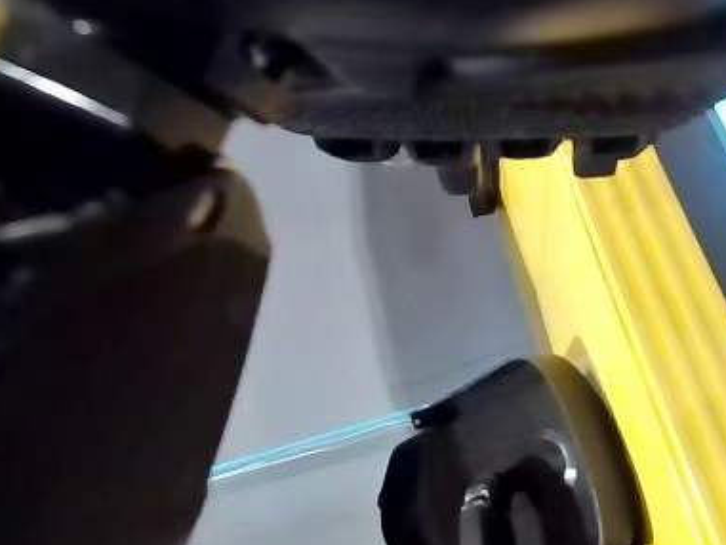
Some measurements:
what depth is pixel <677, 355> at 22.2 centimeters
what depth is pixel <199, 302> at 6.6 centimeters
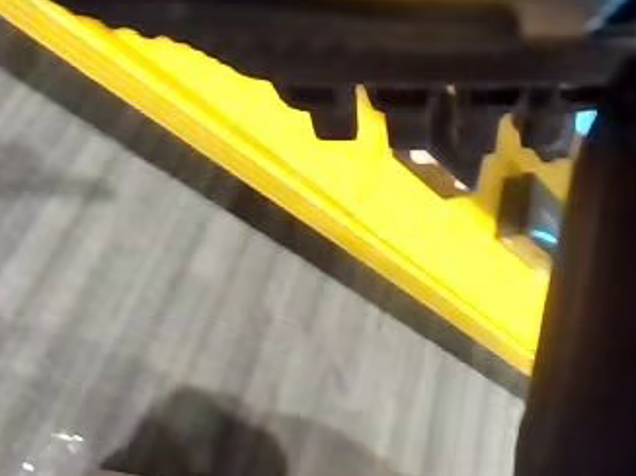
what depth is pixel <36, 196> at 68.3 centimeters
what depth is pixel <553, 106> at 8.2 centimeters
